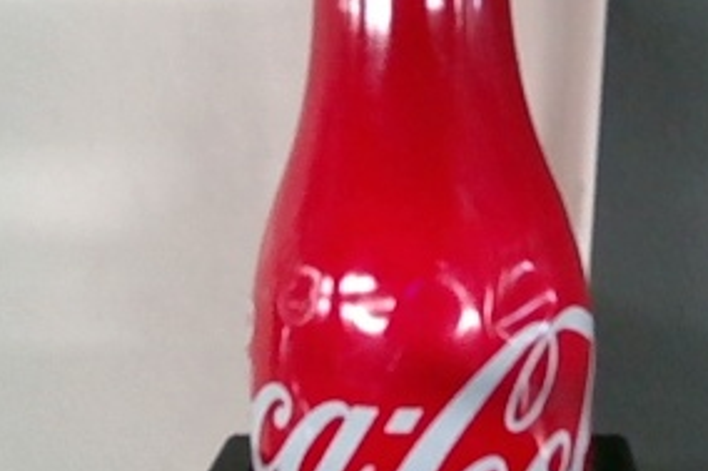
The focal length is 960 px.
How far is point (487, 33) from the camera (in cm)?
12.4
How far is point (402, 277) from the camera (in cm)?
11.6
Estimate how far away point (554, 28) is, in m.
0.19
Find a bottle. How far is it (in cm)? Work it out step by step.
Pixel: (422, 302)
Endpoints: (260, 259), (579, 259)
Size in the image = 579 − 260 = 319 px
Real size ≈ 4.2 cm
Depth = focal length × real size / size in the image = 960 × 4.2 / 319 = 12.6 cm
